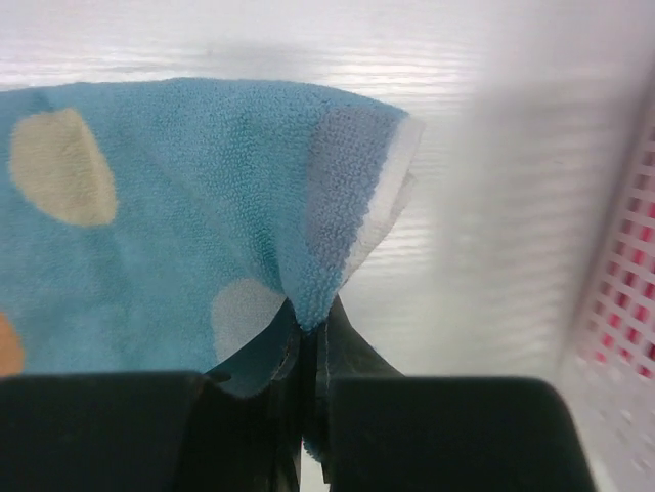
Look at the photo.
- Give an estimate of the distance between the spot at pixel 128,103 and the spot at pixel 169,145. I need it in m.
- ~0.02 m
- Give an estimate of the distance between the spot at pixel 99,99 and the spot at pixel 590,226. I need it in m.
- ~0.22 m
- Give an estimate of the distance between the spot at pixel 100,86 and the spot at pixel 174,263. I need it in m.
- ~0.06 m
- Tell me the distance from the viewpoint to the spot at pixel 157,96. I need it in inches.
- ~5 in
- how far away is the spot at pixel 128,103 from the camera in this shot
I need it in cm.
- ~13 cm
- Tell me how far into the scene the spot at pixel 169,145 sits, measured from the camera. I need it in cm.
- ~13 cm
